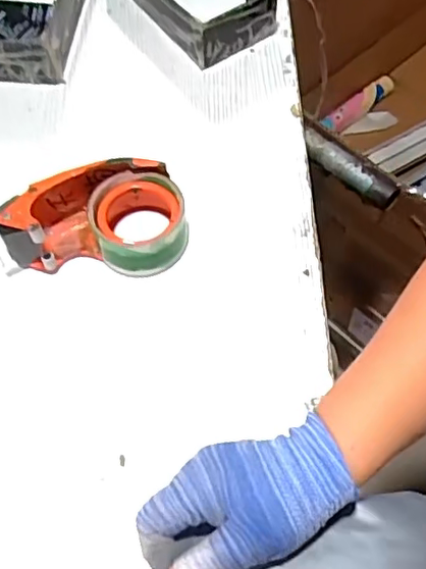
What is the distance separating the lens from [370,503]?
0.390 m

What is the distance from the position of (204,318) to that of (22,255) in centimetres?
17.3

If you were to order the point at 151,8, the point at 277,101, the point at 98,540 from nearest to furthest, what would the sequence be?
the point at 98,540, the point at 277,101, the point at 151,8

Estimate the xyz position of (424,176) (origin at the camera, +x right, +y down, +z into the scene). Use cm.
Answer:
(42.0, -21.2, 124.0)

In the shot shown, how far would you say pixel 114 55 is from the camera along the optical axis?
0.683 meters

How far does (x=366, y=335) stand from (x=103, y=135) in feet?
2.116

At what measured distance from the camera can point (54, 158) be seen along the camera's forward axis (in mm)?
615

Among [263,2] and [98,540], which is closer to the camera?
[98,540]

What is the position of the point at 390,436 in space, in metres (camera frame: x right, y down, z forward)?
(0.102, 0.088, 0.352)

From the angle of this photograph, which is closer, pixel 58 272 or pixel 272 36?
pixel 58 272

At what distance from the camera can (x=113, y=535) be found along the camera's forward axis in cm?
51.2

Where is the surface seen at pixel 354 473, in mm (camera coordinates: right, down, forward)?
(81, 109, 351)

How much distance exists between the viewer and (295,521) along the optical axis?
339 mm

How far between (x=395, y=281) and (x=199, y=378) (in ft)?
1.594

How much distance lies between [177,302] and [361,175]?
0.954ft

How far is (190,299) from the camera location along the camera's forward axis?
563 millimetres

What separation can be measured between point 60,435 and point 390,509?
0.291 meters

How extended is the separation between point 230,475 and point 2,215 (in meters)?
0.302

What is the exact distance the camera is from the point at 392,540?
0.376 metres

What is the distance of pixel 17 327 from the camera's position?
1.813 feet

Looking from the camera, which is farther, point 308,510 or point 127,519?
point 127,519

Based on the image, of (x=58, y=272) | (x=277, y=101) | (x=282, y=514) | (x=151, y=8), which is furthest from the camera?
(x=151, y=8)

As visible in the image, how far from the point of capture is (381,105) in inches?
56.86
